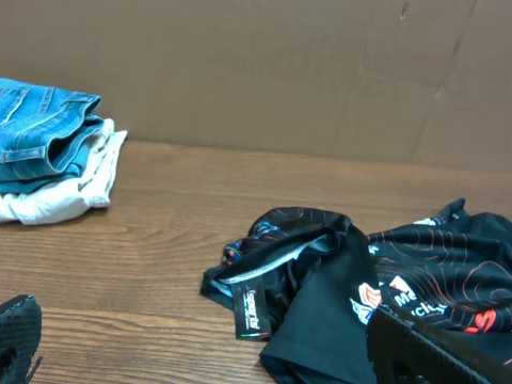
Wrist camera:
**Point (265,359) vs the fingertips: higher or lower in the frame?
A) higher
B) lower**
B

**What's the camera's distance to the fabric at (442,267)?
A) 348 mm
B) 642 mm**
A

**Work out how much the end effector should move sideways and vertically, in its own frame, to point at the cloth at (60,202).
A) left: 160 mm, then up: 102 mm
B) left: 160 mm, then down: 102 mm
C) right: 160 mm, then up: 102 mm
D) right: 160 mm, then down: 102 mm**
B

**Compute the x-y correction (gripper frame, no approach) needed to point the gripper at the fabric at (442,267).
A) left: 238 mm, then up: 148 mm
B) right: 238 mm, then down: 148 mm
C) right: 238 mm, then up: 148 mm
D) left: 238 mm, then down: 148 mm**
B

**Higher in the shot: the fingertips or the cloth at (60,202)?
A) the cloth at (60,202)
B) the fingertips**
A

